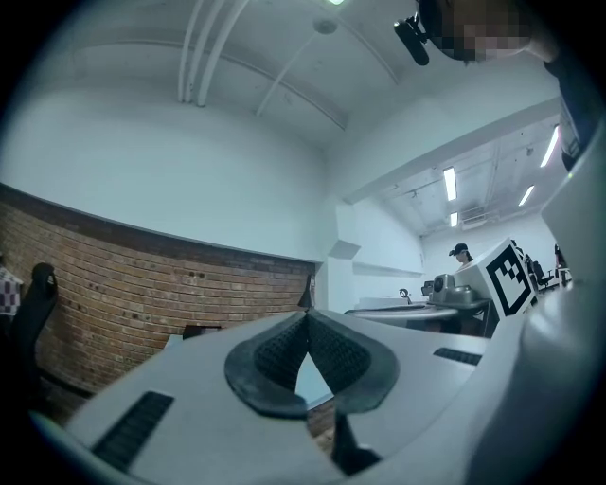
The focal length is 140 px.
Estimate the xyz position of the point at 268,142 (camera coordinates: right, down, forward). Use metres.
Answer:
(-0.402, -1.086, 1.379)

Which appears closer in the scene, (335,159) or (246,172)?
(246,172)

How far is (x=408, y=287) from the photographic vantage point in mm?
3227

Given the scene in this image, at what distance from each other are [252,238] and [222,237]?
0.736 ft

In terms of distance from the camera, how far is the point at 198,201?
864 mm

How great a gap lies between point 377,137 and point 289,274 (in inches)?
67.06

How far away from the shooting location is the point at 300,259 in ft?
4.26

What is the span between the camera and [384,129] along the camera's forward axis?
3.869ft

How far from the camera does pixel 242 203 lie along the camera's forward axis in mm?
1072

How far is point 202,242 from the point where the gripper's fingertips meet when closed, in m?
1.03

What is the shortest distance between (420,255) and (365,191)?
15.757 ft

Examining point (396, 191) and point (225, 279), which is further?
point (396, 191)

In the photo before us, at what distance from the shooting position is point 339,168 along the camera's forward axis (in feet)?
5.39

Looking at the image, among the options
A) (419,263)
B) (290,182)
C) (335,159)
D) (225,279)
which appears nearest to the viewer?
(225,279)

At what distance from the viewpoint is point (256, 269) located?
3.772 feet

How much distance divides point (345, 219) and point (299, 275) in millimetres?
752

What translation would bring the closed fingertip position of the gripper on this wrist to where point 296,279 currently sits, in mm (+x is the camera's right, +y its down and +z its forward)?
(-85, 330, 1253)

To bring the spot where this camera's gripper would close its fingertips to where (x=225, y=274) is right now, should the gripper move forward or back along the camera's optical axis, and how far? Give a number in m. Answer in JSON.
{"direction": "forward", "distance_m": 0.887}

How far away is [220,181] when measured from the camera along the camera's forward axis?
0.99 m

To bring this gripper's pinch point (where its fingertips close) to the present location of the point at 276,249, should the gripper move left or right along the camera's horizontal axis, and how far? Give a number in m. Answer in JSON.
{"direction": "left", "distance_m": 0.244}

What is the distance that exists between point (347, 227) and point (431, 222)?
14.882ft

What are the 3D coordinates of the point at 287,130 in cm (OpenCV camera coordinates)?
(-23.2, -147.1, 162.4)

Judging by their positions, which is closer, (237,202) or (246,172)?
(237,202)

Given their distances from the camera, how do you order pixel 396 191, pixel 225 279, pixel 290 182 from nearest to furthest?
pixel 225 279 < pixel 290 182 < pixel 396 191

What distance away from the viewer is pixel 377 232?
2.39 meters

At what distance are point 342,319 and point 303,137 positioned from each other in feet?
7.47

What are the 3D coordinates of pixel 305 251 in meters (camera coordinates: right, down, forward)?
(0.006, 0.102, 1.335)
